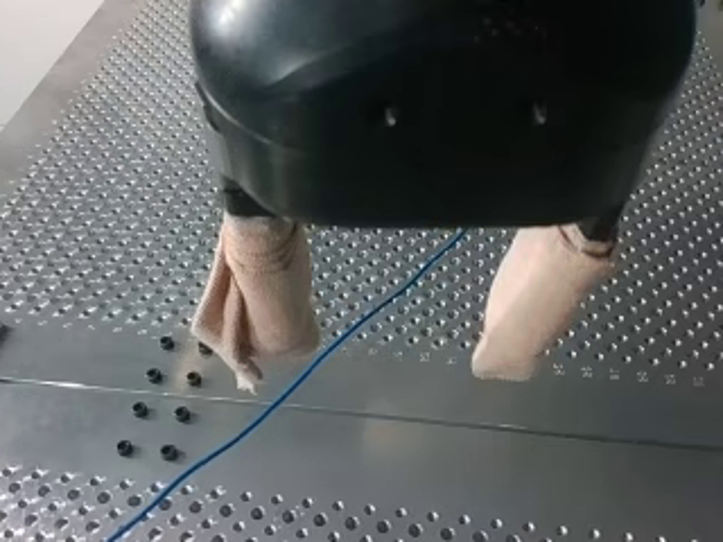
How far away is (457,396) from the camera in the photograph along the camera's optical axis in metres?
0.491

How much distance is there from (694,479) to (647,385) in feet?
0.246

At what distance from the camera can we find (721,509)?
0.432m

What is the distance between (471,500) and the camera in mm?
437

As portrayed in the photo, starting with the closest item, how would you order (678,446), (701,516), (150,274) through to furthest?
(701,516)
(678,446)
(150,274)

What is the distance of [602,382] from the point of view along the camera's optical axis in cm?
49.9

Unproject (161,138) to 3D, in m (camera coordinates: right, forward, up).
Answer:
(-0.205, 0.711, 0.135)

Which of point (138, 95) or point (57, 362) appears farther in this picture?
point (138, 95)

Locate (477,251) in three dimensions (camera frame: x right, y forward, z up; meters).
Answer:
(0.101, 0.595, 0.017)

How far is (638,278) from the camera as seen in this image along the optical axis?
571 mm

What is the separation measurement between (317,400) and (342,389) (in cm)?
2.0

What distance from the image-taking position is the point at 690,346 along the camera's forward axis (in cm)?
52.1

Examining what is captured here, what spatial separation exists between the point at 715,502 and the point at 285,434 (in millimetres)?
282

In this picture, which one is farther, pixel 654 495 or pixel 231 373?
pixel 231 373

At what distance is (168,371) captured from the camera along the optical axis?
507 mm

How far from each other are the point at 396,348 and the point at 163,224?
24.9 centimetres

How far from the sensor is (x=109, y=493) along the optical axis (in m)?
0.441

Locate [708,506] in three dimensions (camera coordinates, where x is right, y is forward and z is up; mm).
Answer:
(220, 433, -150)

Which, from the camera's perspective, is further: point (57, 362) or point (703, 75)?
point (703, 75)

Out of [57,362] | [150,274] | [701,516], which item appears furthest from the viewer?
[150,274]

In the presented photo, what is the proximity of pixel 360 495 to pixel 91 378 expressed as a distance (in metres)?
0.218

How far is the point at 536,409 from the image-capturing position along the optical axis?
483 mm

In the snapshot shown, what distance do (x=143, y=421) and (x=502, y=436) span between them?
25.0 cm
